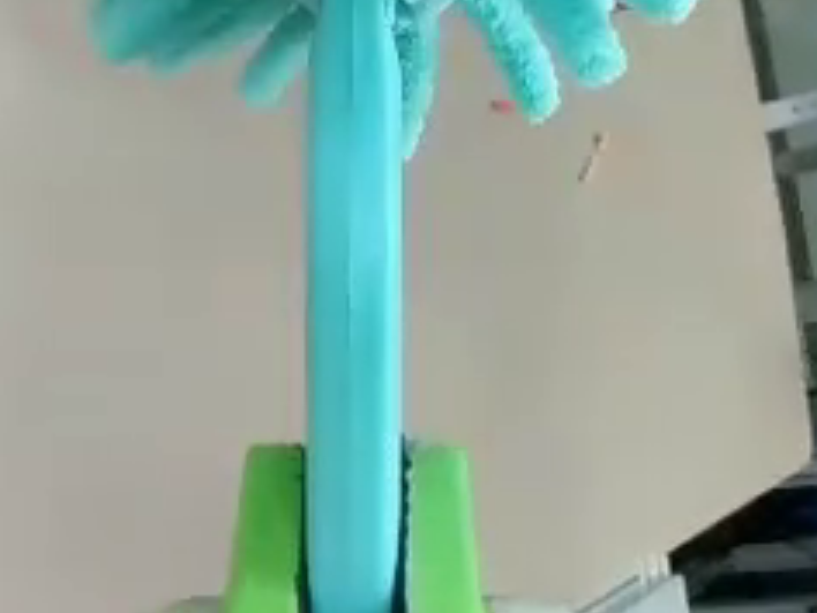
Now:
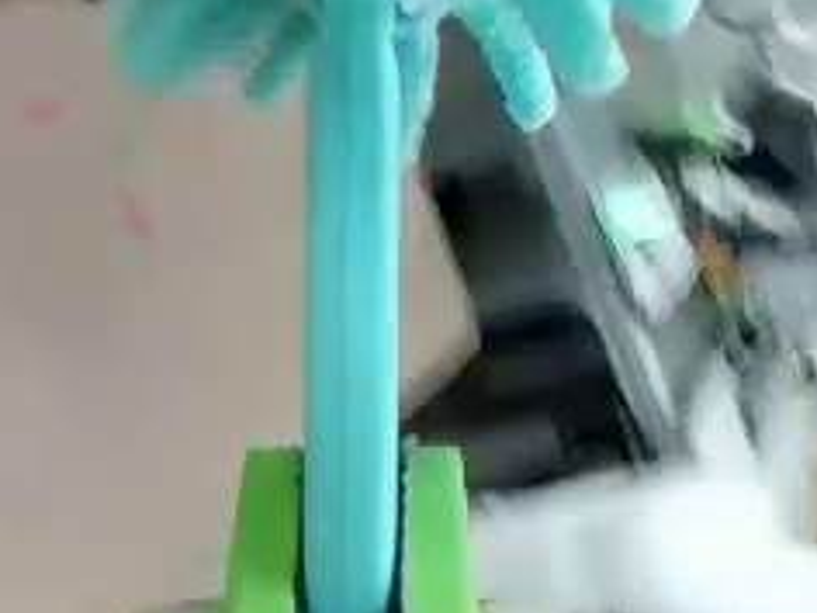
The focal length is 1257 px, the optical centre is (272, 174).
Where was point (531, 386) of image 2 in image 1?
[777, 567]
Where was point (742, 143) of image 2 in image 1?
out of view
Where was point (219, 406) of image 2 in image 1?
[604, 433]
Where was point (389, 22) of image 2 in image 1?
moved
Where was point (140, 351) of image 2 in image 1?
[549, 352]
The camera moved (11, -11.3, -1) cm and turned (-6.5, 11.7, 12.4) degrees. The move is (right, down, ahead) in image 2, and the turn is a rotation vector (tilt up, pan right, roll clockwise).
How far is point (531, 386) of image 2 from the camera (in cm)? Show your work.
In image 1: (777, 567)
Lens distortion: too large to triangulate
Estimated depth: about 271.5 cm
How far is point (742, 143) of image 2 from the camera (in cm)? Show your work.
In image 1: out of view, so can't triangulate
Estimated depth: about 98.2 cm
